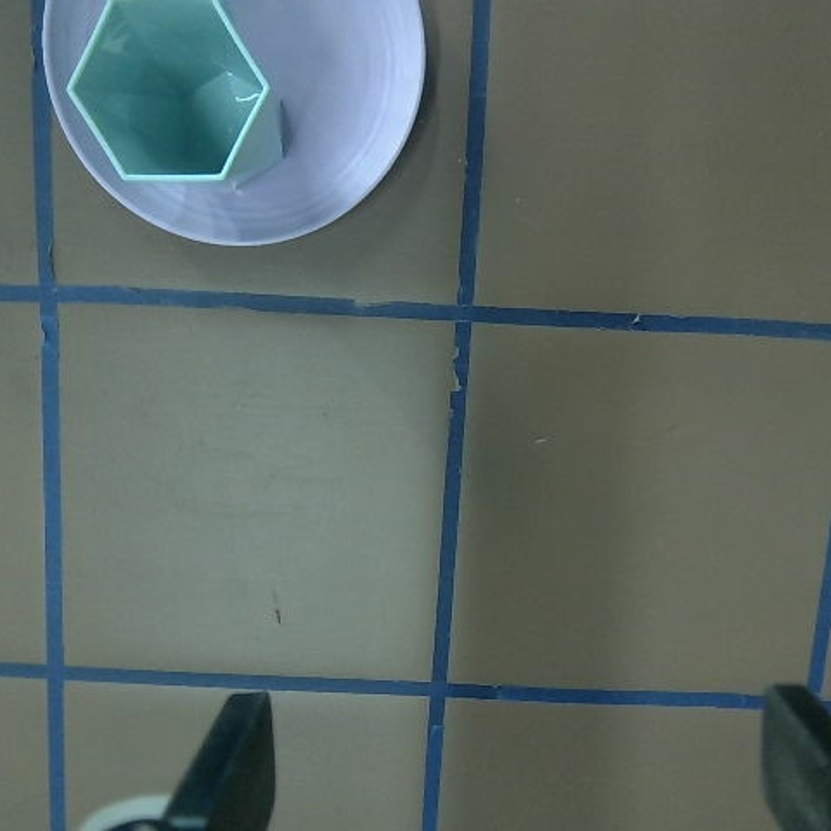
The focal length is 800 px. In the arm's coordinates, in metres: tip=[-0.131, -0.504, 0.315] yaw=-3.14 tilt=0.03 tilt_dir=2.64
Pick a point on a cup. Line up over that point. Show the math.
Cup: at (167, 89)
Spot straight below the gripper: (459, 444)
Offset right in the picture ≈ -0.151 m
Offset up in the picture ≈ 0.198 m
Picture right, in the arm's axes = (cos(yaw), sin(yaw)) = (cos(-3.14), sin(-3.14)) = (-1.000, -0.002)
Picture up, in the arm's axes = (-sin(yaw), cos(yaw)) = (0.002, -1.000)
Move = offset right · picture right + offset up · picture up = -0.151 · (-1.000, -0.002) + 0.198 · (0.002, -1.000) = (0.151, -0.198) m
Target = tip + move = (-0.131, -0.504) + (0.151, -0.198) = (0.020, -0.702) m
Distance to move = √(0.151² + (-0.198)²) = 0.249 m
Lined up already (within 0.02 m)? 0.249 ≥ 0.02, so no
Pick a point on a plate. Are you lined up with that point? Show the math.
Plate: at (345, 148)
Spot straight below the gripper: (459, 444)
Offset right in the picture ≈ -0.062 m
Offset up in the picture ≈ 0.172 m
Picture right, in the arm's axes = (cos(yaw), sin(yaw)) = (cos(-3.14), sin(-3.14)) = (-1.000, -0.002)
Picture up, in the arm's axes = (-sin(yaw), cos(yaw)) = (0.002, -1.000)
Move = offset right · picture right + offset up · picture up = -0.062 · (-1.000, -0.002) + 0.172 · (0.002, -1.000) = (0.062, -0.172) m
Target = tip + move = (-0.131, -0.504) + (0.062, -0.172) = (-0.069, -0.676) m
Distance to move = √(0.062² + (-0.172)²) = 0.183 m
Lined up (within 0.02 m)? 0.183 ≥ 0.02, so no
